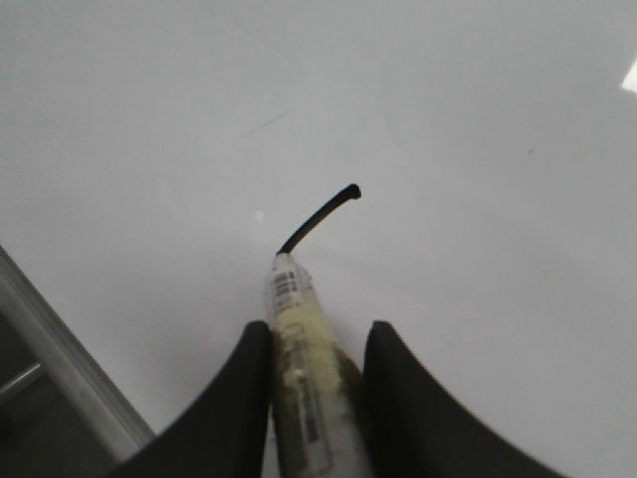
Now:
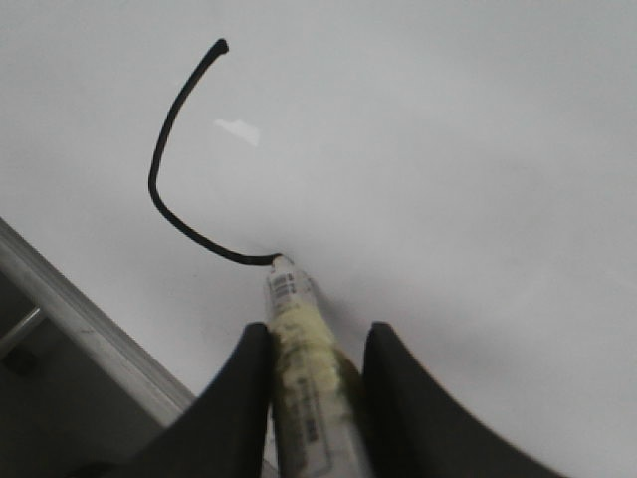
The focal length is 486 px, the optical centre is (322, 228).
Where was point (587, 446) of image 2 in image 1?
out of view
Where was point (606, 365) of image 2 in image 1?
out of view
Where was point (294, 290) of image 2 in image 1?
moved
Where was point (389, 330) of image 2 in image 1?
on the gripper
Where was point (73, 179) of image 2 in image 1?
[167, 300]
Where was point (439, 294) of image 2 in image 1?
out of view
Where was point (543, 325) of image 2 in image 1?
out of view
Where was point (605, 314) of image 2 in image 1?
out of view
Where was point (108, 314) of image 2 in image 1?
hidden
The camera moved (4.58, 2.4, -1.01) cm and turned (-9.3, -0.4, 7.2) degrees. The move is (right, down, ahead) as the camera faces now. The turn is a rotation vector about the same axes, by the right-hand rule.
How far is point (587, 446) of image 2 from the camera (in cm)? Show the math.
In image 1: out of view, so can't triangulate
Depth ≈ 14.5 cm
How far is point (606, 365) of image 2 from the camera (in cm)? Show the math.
In image 1: out of view, so can't triangulate
Depth ≈ 14.3 cm
